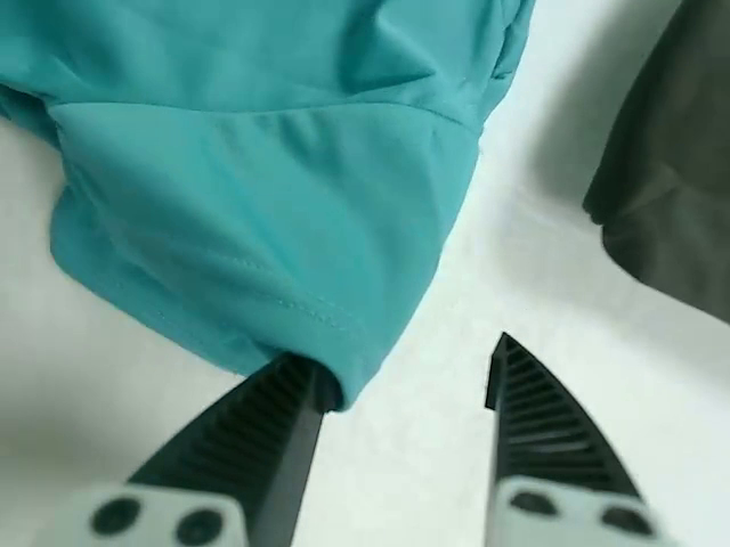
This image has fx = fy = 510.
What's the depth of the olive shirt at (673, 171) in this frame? 16.9 cm.
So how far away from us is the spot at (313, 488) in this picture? 22.3 cm.
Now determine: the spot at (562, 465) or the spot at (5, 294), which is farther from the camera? The spot at (5, 294).
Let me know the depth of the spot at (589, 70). 20.5 cm.
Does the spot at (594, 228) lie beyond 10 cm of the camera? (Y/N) Y.
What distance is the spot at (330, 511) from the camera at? 22.5 cm.
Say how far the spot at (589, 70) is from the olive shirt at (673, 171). 6.1 cm.
